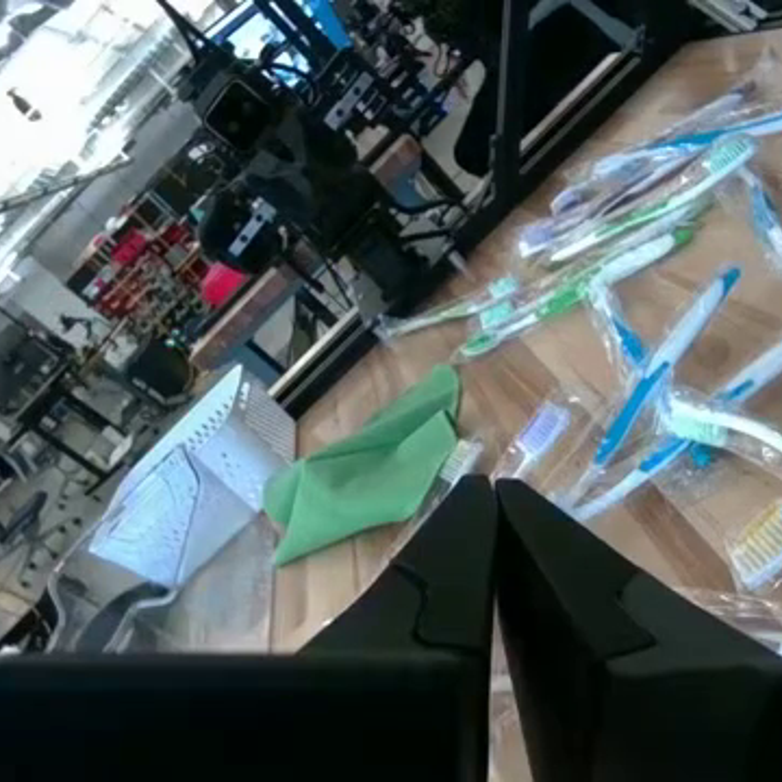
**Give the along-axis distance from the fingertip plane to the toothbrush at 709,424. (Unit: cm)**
18.1 centimetres

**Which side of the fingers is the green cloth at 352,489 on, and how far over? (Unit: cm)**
7.0 centimetres to the left

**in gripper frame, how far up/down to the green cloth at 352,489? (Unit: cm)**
17.3 centimetres down

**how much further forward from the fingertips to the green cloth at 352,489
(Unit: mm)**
344 millimetres

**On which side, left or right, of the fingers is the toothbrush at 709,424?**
Right

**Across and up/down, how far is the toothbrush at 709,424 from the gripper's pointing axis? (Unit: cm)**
10.5 centimetres to the right; 5.8 centimetres down

